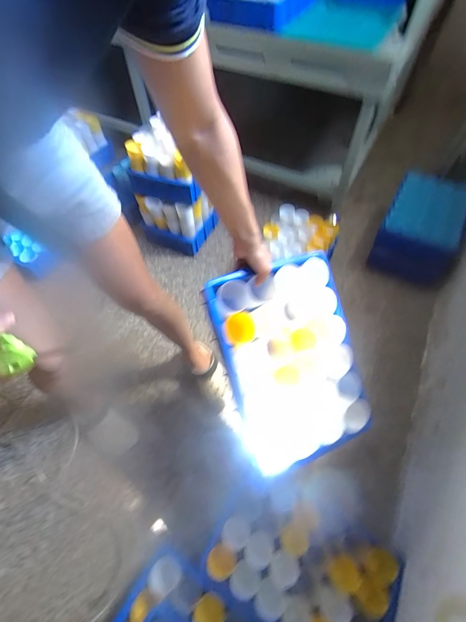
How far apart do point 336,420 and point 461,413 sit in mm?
336

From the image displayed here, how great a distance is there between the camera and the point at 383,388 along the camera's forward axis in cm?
97.1

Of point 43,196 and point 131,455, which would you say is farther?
point 131,455

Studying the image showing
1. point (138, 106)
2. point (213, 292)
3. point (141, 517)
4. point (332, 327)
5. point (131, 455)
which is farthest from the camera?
point (138, 106)

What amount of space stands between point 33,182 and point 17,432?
34.12 inches

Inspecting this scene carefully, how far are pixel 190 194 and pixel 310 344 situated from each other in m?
0.735

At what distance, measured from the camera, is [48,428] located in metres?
0.956

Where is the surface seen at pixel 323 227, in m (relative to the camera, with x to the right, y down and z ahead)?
(0.339, -0.313, 1.144)

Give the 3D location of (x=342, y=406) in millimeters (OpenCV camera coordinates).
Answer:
(226, 196, 626)

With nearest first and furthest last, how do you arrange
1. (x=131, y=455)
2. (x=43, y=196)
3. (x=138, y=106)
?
(x=43, y=196), (x=131, y=455), (x=138, y=106)

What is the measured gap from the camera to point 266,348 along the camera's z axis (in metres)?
0.603

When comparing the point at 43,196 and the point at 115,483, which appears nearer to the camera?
the point at 43,196

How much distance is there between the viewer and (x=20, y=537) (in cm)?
80.7

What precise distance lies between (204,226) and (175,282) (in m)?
0.269

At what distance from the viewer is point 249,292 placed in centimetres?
58.1

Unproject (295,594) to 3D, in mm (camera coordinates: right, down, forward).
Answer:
(143, 649, 696)

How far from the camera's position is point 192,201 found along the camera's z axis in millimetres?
1076

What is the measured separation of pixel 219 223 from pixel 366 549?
1.198 metres

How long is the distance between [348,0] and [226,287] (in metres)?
1.170

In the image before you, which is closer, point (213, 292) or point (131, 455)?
point (213, 292)

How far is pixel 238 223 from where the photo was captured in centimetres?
50.1

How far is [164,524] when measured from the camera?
80.4 centimetres

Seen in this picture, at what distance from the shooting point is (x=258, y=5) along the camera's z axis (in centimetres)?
92.3
